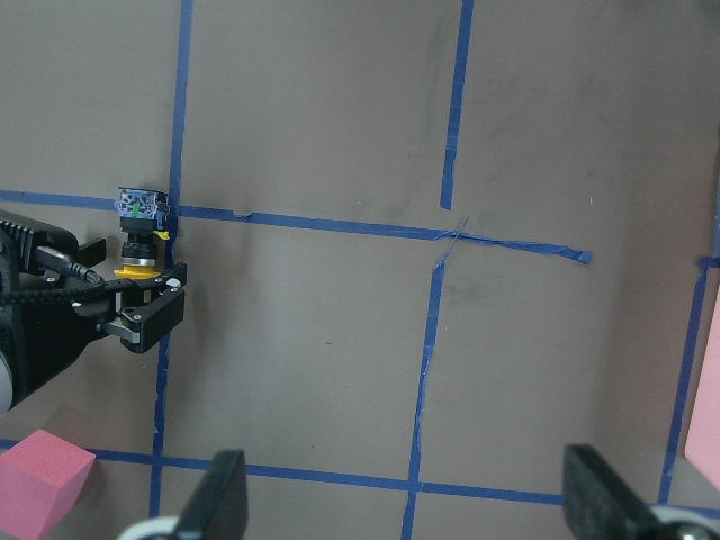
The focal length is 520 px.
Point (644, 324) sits 472 millimetres from the camera.
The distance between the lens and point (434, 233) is 467 millimetres.
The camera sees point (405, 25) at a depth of 448 millimetres.
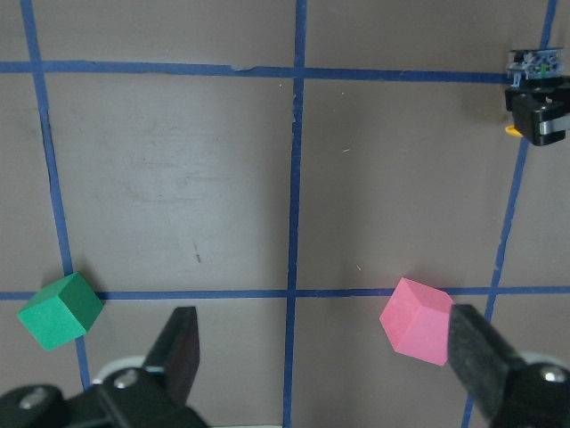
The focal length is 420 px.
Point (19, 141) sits 397 millimetres from the camera.
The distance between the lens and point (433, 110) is 417 millimetres.
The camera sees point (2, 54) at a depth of 372 millimetres.
